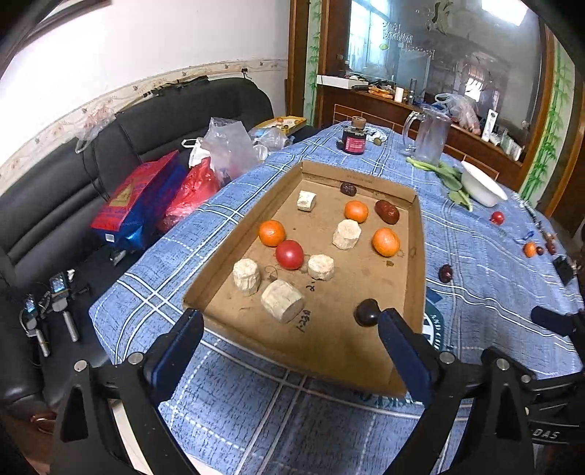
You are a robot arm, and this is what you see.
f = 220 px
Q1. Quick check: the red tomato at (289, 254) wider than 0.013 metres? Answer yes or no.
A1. Yes

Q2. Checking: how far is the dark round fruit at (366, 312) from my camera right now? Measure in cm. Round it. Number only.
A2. 19

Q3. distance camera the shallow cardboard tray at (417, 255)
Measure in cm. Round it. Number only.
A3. 24

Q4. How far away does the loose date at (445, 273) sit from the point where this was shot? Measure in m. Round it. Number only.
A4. 0.24

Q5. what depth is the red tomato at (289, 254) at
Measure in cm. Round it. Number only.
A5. 23

